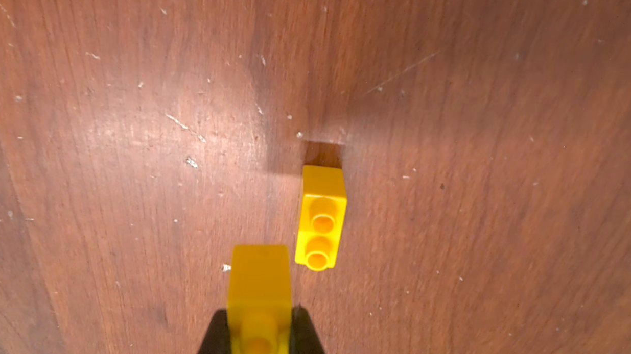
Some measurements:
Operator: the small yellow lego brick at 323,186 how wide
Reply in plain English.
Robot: The width across the small yellow lego brick at 323,186 works out to 15 mm.
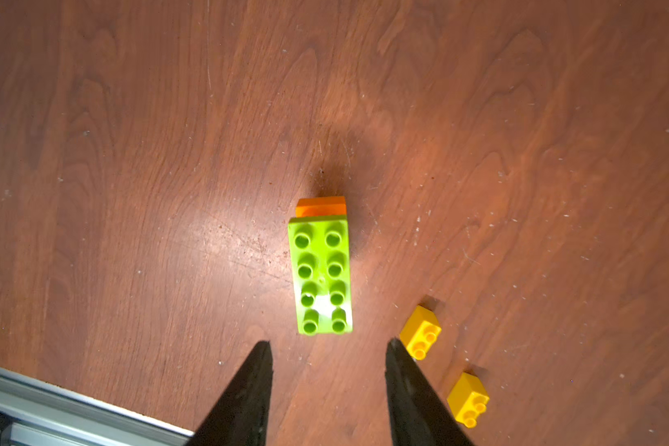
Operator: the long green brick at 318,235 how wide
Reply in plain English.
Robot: The width across the long green brick at 318,235 works out to 31 mm.
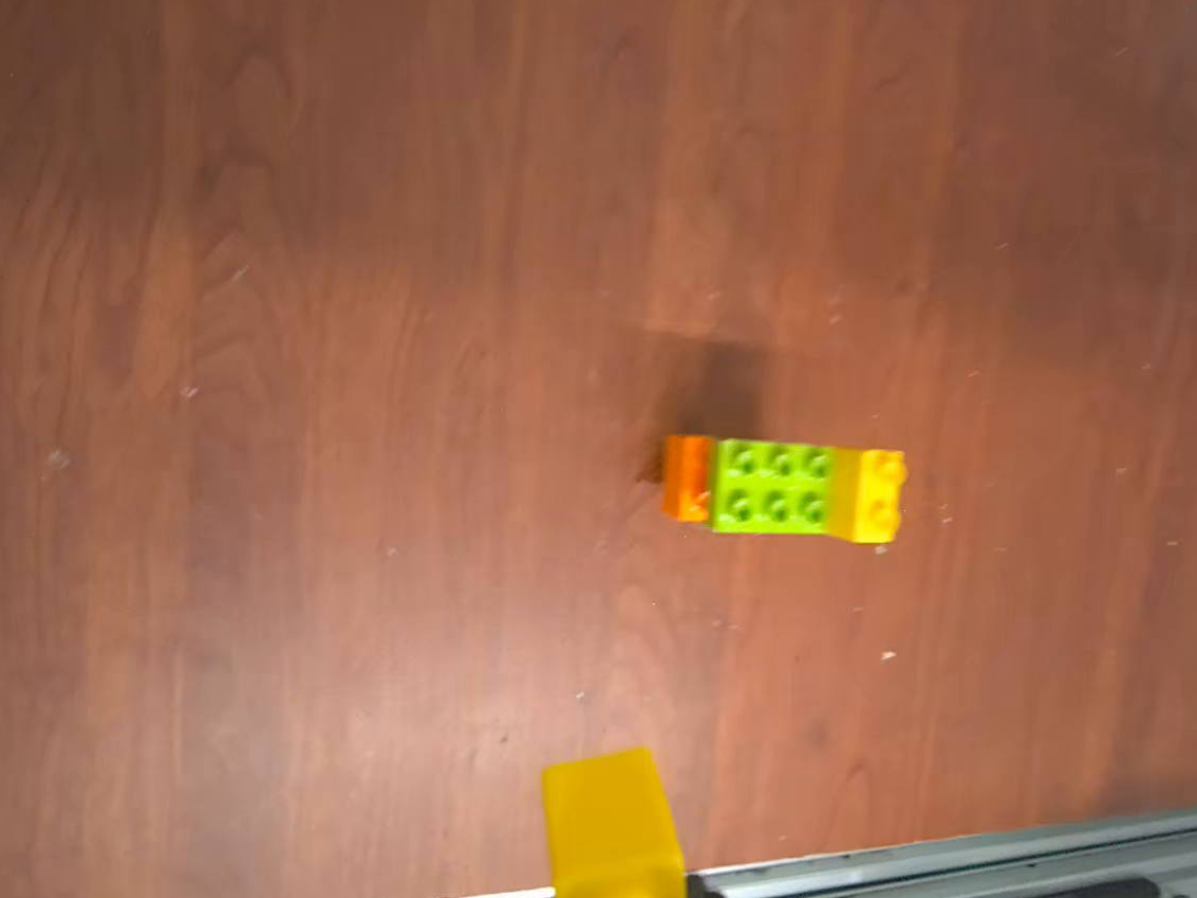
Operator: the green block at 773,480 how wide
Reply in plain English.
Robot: The width across the green block at 773,480 works out to 33 mm.
